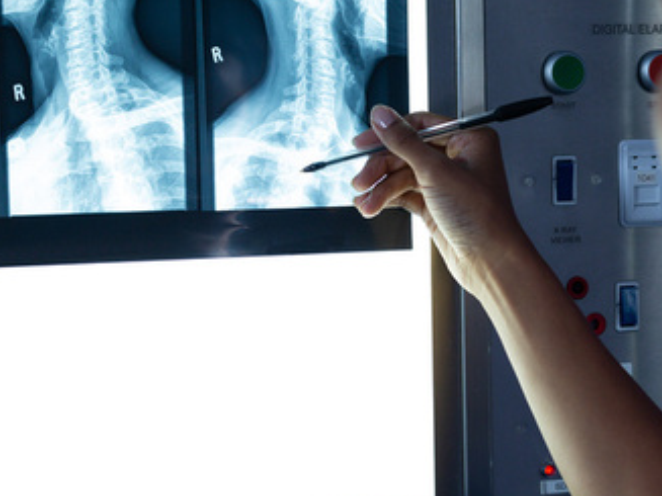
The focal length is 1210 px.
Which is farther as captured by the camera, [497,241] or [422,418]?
[422,418]

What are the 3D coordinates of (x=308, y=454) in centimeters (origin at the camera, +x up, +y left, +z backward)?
(-21, 2, -123)

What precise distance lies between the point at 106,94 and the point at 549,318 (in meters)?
0.48

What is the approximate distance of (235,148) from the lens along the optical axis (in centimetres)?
120

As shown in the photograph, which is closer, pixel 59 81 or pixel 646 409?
pixel 646 409

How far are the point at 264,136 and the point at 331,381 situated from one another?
10.2 inches

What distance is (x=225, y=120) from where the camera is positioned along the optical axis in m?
1.19

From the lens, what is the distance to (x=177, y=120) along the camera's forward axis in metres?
1.19

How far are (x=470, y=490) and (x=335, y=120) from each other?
1.35 ft

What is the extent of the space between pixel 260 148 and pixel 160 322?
199 millimetres

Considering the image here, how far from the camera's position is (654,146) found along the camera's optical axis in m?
1.28

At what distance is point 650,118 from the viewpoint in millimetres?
1283

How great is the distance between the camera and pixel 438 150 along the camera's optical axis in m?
1.10

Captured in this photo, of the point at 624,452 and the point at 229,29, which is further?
the point at 229,29

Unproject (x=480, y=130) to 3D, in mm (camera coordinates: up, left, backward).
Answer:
(112, -143, -1143)

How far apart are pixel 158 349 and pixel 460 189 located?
1.14 ft

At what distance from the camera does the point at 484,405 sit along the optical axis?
4.13 feet

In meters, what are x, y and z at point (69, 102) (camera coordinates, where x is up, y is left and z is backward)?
(0.14, 0.25, -1.17)

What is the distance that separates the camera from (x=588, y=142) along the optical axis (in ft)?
4.16

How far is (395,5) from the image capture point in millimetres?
1232

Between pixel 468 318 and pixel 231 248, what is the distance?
257 millimetres
